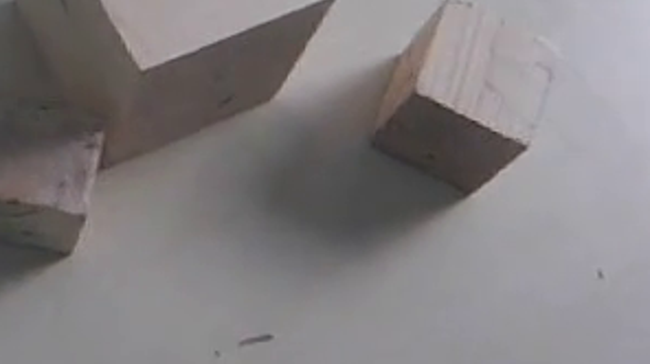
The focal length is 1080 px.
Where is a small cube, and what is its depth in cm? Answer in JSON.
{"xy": [462, 106], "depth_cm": 39.7}
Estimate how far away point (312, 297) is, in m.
0.406
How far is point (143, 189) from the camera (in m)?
0.406
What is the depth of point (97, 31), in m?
0.355
